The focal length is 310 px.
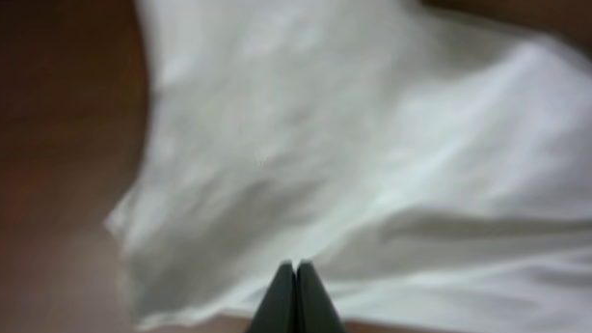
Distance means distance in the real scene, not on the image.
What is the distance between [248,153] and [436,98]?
11.3 centimetres

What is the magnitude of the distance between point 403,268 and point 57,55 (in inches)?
10.02

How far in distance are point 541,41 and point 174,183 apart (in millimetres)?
224

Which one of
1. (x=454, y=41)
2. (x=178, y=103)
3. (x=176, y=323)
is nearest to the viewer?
(x=454, y=41)

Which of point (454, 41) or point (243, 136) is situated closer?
point (454, 41)

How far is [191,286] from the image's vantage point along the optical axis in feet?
0.787

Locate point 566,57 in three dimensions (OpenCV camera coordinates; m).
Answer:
(0.141, -0.057, 0.160)

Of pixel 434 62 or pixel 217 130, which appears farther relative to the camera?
pixel 217 130

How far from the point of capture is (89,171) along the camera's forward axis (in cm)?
20.5

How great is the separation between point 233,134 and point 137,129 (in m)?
0.059

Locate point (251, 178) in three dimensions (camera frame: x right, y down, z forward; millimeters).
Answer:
(-28, 7, 200)

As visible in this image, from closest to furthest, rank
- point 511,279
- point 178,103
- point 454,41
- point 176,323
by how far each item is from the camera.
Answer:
1. point 454,41
2. point 178,103
3. point 511,279
4. point 176,323

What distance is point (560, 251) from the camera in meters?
0.207

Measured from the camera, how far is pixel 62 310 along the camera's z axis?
10.21 inches

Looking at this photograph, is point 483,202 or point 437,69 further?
point 483,202

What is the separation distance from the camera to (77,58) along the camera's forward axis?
0.579 feet

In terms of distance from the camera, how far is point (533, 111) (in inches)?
6.77

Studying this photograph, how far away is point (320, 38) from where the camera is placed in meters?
0.164

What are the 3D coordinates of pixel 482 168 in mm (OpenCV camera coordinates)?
(113, 1, 187)

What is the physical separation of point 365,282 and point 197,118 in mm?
163

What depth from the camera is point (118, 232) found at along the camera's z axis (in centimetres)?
22.3

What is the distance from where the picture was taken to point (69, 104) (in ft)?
0.615

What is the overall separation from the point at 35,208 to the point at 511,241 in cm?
32.9
